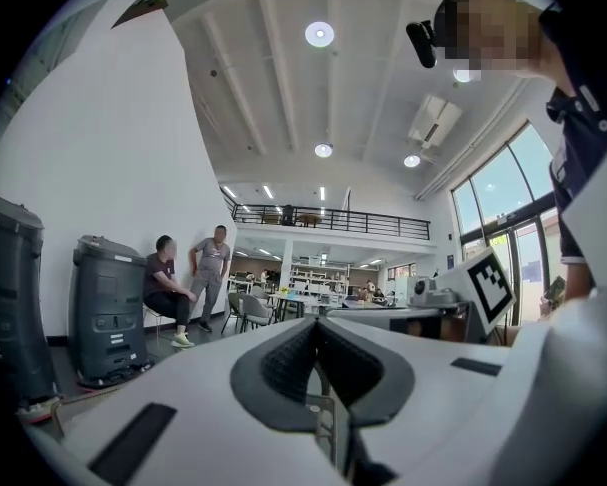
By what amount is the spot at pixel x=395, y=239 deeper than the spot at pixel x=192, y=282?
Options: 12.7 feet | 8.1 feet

8.1 feet

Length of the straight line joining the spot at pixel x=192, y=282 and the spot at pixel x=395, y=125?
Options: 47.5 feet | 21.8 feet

21.8 feet

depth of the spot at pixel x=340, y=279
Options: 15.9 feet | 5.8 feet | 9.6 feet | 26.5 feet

15.9 feet

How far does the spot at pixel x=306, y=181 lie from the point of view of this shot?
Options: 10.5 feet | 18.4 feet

18.4 feet

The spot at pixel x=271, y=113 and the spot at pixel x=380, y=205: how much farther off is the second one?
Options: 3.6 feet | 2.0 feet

3.6 feet

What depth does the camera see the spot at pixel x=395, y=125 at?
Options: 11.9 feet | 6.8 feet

11.9 feet

